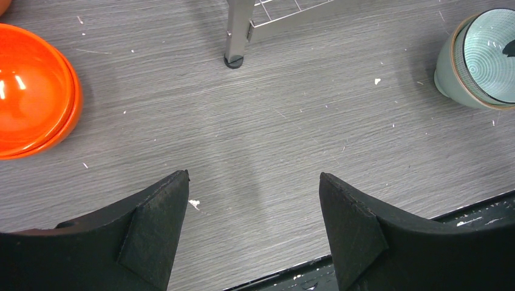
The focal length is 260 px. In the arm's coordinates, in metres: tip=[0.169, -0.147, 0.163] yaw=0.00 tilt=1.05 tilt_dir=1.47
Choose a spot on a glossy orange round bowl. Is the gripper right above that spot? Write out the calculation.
Glossy orange round bowl: at (36, 81)
Going straight down, the gripper lands at: (231, 184)
Error right in the image: about -0.185 m
Error up in the image: about 0.093 m
Image right, in the arm's axes = (cos(yaw), sin(yaw)) = (cos(0.00), sin(0.00)) = (1.000, 0.000)
Image up, in the arm's axes = (-sin(yaw), cos(yaw)) = (0.000, 1.000)
Move = error right * image right + error up * image up = -0.185 * (1.000, 0.000) + 0.093 * (0.000, 1.000) = (-0.185, 0.093) m
New position = tip + move = (0.169, -0.147) + (-0.185, 0.093) = (-0.016, -0.054) m
Length of the move = sqrt((-0.185)^2 + 0.093^2) = 0.207 m
Lined up (within 0.02 m)? 0.207 >= 0.02, so no
